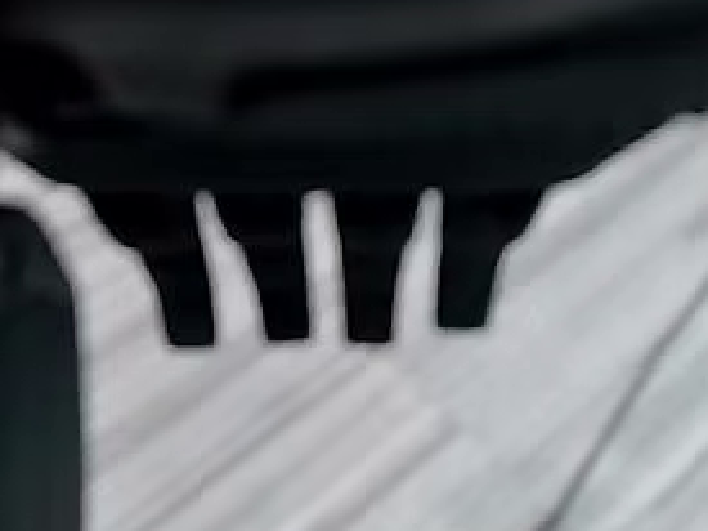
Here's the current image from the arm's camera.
From the look of it, the spot at 662,429 is 0.70 m from the camera.
The spot at 662,429 and the spot at 601,375 sit about 0.07 m from each other.
The spot at 505,127 lies at roughly 0.07 m from the camera.
The spot at 601,375 and the spot at 1,390 differ in depth, and the closer of them is the spot at 1,390.
The camera is separated from the spot at 294,143 by 0.07 m.
Taking depth into account, the spot at 505,127 and the spot at 294,143 are 0.02 m apart.
